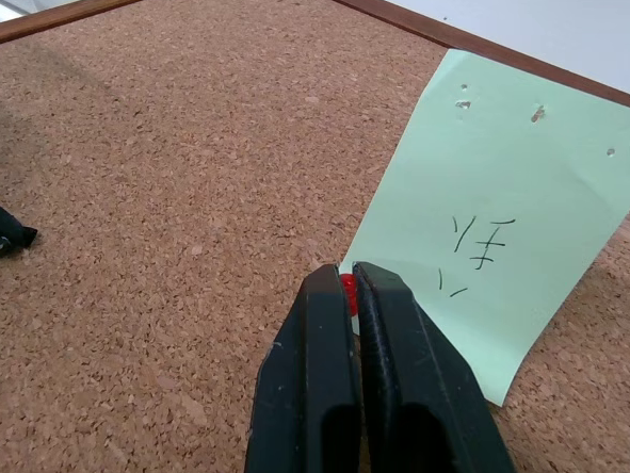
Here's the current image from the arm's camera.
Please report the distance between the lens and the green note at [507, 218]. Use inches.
Close to 4.0in.
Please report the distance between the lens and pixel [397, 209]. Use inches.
Close to 4.5in.
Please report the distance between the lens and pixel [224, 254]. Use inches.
Close to 4.8in.
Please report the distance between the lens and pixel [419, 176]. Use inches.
Close to 4.4in.
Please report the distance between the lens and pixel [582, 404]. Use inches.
Close to 3.8in.
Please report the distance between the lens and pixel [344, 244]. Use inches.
Close to 4.9in.
